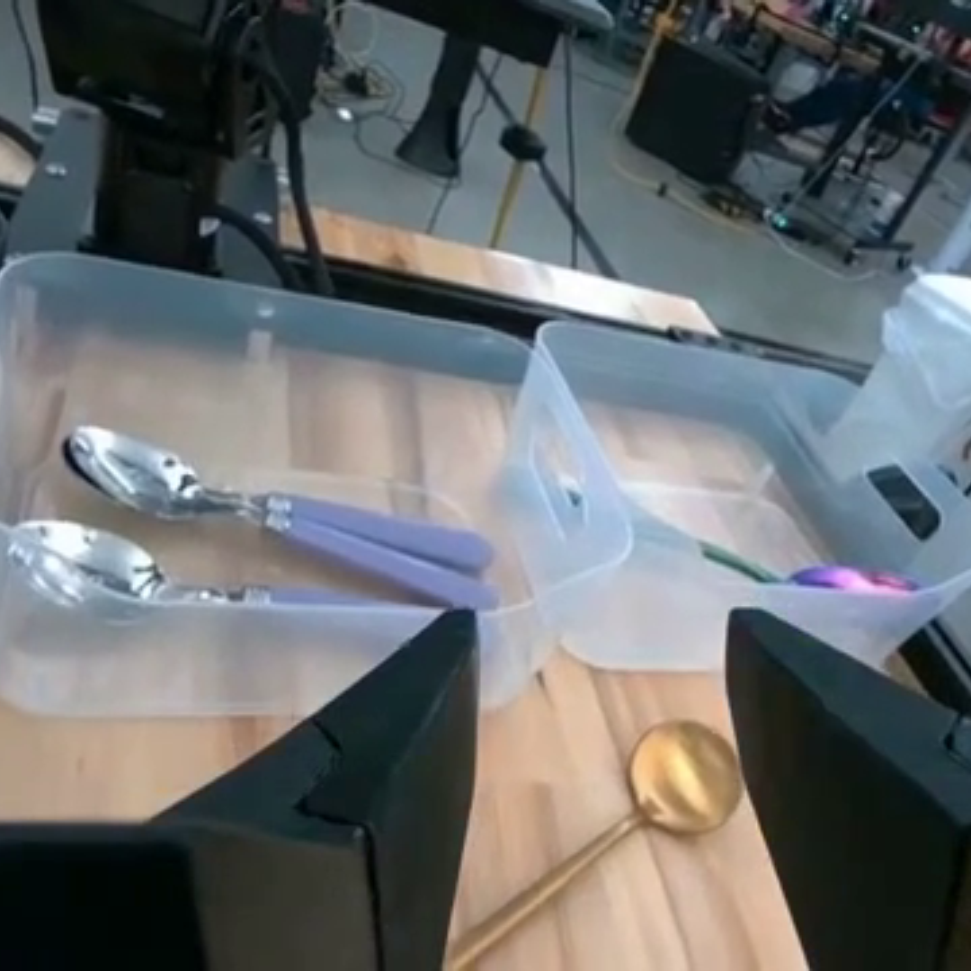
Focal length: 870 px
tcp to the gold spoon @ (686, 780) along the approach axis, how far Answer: Approx. 15.3 centimeters.
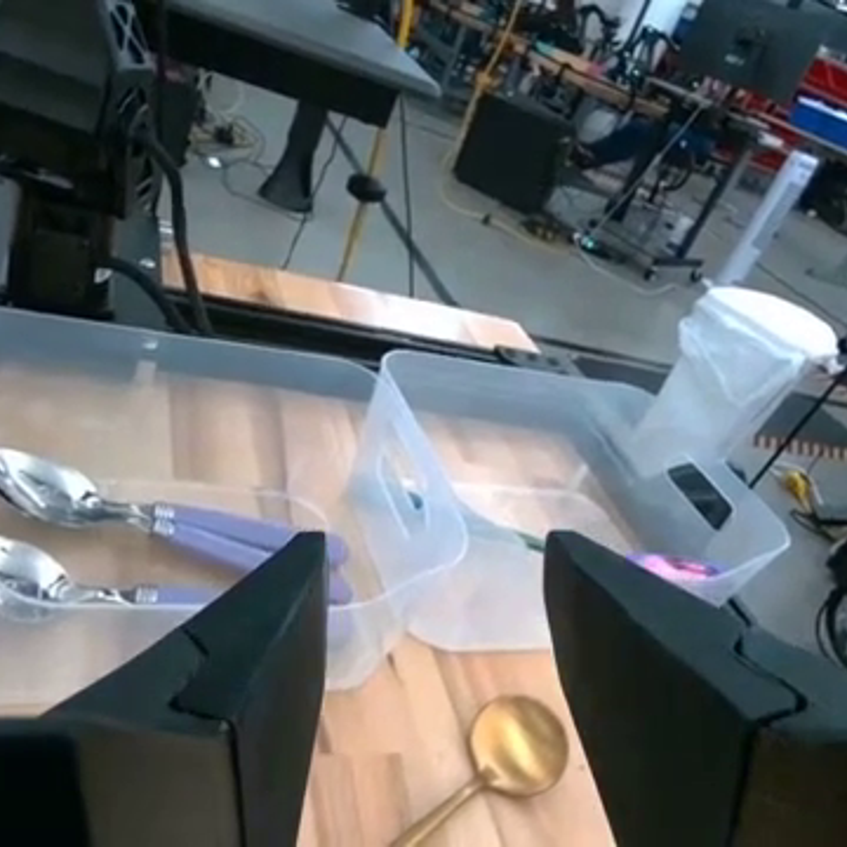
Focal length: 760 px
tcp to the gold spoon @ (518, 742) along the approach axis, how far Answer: Approx. 14.7 centimeters.
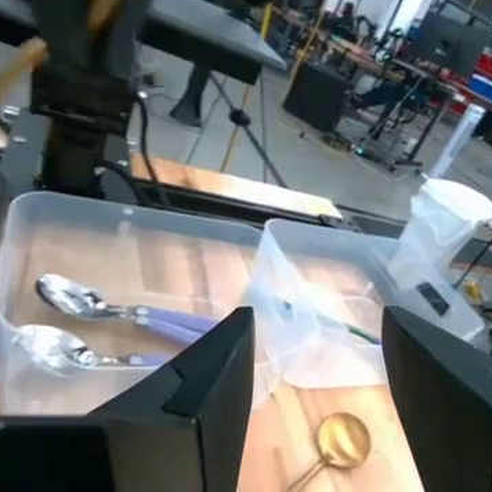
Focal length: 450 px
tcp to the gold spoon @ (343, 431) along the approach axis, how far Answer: Approx. 16.6 centimeters.
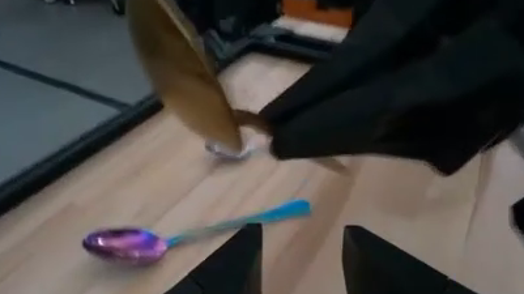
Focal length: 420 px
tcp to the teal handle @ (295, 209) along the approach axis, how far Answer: Approx. 28.1 centimeters.
